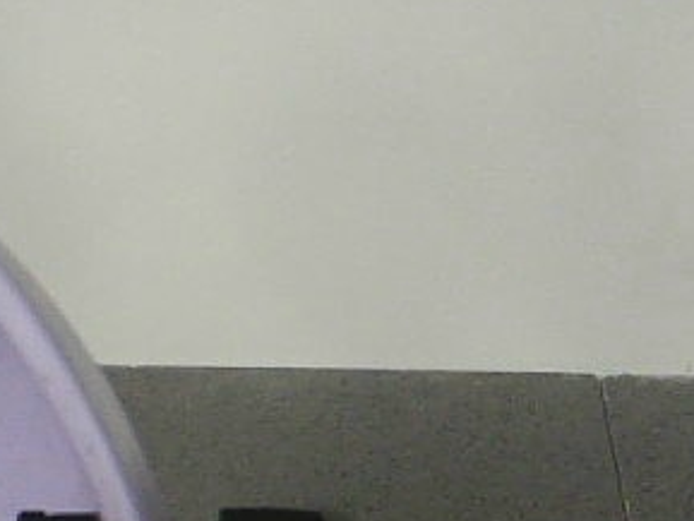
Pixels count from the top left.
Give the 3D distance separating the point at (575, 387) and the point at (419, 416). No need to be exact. 91 mm.
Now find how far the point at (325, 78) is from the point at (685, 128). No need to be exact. 181 mm.
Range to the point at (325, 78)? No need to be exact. 623 mm.
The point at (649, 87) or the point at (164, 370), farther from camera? The point at (164, 370).
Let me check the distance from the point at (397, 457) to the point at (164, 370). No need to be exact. 161 mm.
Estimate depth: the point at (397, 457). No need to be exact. 650 mm.
